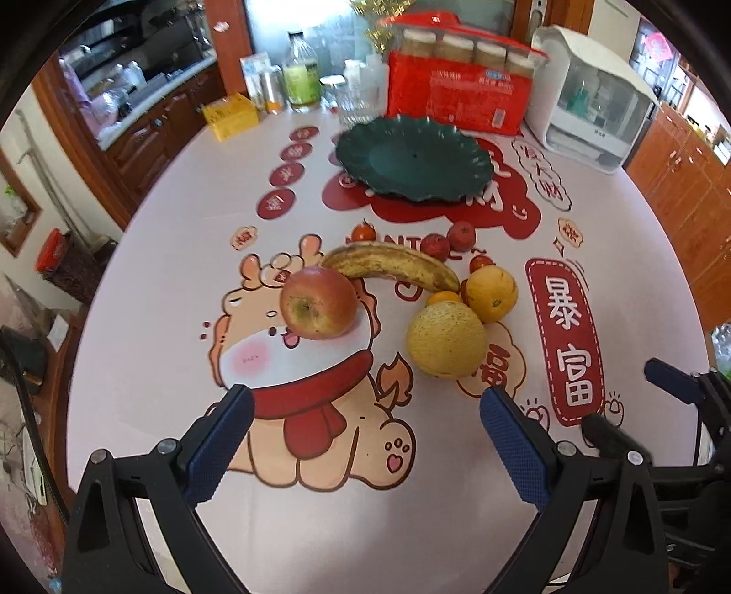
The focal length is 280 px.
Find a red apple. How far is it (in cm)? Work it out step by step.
Pixel: (319, 303)
Edge pixels: (280, 294), (357, 313)
Span in pixels = sqrt((357 - 280)^2 + (313 - 294)^2) = 79 px
Real span ≈ 6.8 cm
Depth = focal length * real span / span in pixels = 280 * 6.8 / 79 = 24.1 cm
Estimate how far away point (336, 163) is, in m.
0.39
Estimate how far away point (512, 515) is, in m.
0.18
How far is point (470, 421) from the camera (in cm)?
22.9
